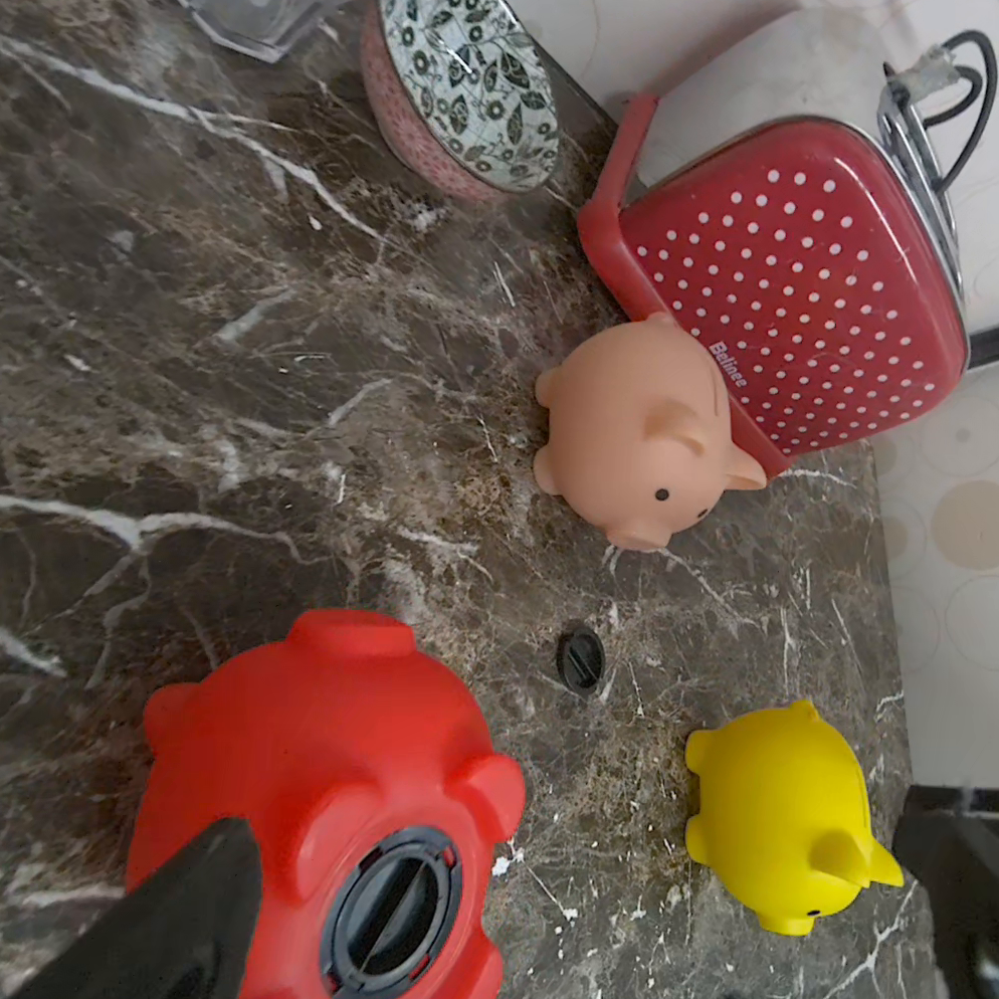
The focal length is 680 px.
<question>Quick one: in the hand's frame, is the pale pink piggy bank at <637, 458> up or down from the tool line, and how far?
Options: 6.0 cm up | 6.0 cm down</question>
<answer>6.0 cm down</answer>
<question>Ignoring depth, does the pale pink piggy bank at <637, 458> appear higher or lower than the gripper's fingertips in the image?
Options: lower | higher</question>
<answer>higher</answer>
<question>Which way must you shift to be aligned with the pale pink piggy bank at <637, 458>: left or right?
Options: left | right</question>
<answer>right</answer>
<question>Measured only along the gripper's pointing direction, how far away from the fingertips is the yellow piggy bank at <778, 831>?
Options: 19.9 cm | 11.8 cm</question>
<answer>19.9 cm</answer>
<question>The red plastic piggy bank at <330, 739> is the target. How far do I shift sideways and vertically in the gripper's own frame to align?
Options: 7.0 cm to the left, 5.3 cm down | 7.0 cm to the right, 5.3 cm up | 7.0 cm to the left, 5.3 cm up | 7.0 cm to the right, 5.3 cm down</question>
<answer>7.0 cm to the left, 5.3 cm down</answer>
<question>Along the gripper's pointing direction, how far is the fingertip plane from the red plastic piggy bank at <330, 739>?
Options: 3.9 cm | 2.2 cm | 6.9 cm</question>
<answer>6.9 cm</answer>
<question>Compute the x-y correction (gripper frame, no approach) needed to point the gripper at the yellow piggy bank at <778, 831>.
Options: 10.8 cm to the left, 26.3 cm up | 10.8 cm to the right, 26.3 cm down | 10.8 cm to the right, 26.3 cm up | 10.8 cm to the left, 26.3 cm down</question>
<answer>10.8 cm to the right, 26.3 cm down</answer>
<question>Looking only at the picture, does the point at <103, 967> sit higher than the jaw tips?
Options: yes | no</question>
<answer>no</answer>
